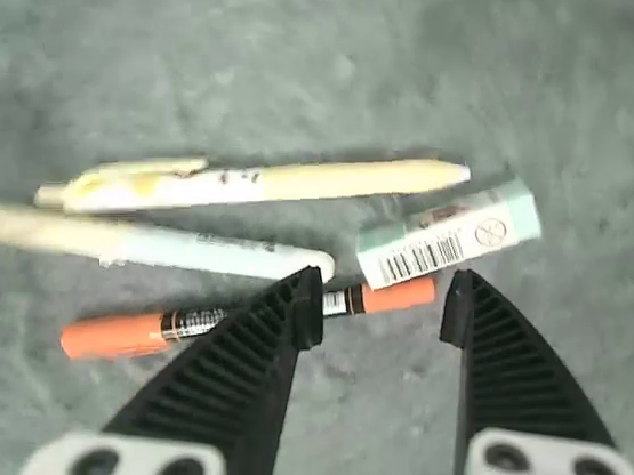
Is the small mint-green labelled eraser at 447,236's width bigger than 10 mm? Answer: yes
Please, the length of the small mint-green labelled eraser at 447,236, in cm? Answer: approx. 6.1 cm
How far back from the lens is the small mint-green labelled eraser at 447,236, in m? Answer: approx. 0.170 m
